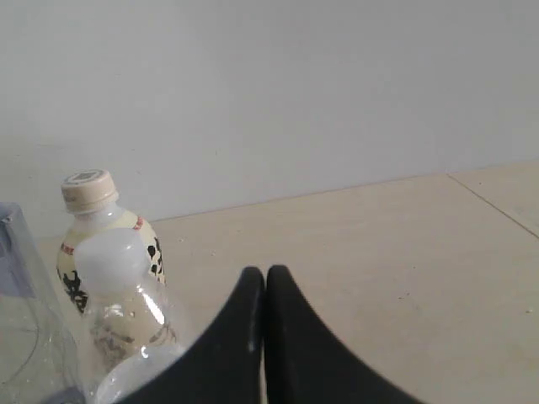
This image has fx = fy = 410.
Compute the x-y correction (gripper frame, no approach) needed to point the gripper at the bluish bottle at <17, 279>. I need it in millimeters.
left: 156 mm, down: 76 mm

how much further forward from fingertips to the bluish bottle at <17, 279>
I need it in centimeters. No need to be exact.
roughly 13 cm

